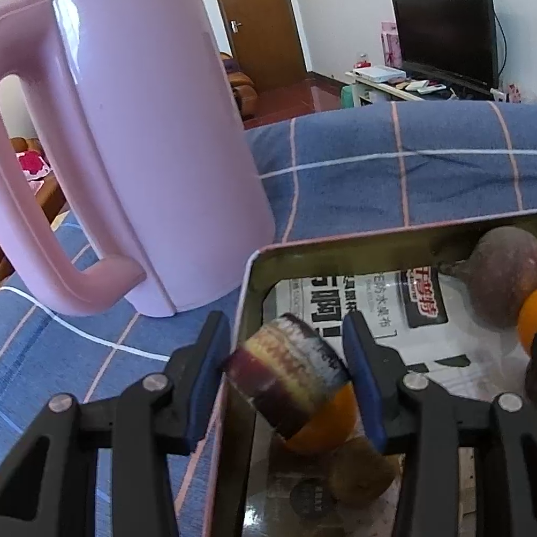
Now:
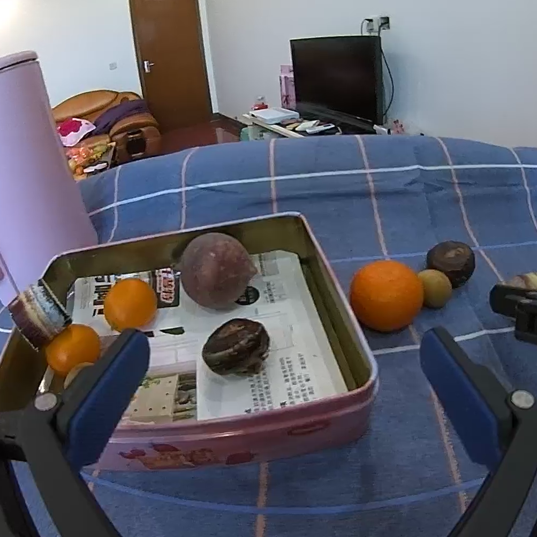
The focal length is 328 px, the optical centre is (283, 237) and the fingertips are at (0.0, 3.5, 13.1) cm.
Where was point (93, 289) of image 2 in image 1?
[309, 297]
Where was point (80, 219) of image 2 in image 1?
[253, 183]
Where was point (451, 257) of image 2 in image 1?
out of view
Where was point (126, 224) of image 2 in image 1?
[315, 196]
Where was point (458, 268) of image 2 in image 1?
out of view
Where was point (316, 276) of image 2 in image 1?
out of view
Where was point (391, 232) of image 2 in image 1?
out of view
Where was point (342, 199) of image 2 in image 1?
out of view
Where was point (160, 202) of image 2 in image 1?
[366, 169]
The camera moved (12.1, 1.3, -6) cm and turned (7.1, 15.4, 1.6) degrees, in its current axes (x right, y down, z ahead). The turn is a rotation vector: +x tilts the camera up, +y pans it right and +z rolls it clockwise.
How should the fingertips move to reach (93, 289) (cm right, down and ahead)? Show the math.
Match in image 1: (309, 297)
Lens distortion: too large to triangulate
Depth by eye: about 22.9 cm
Right of the camera: about -15.2 cm
Down from the camera: about 4.2 cm
From the fingertips = (right, down, depth) - fingertips = (-15.2, 4.2, 22.9) - (0.0, 3.5, 13.1) = (-15.2, 0.7, 9.8) cm
Between the fingers? no
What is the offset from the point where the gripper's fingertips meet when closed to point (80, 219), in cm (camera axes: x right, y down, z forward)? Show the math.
Match in image 1: (253, 183)
Lens distortion: too large to triangulate
Depth by eye: about 28.3 cm
Right of the camera: about -20.3 cm
Down from the camera: about -1.8 cm
From the fingertips = (right, down, depth) - fingertips = (-20.3, -1.8, 28.3) - (0.0, 3.5, 13.1) = (-20.3, -5.3, 15.2) cm
Between the fingers? no
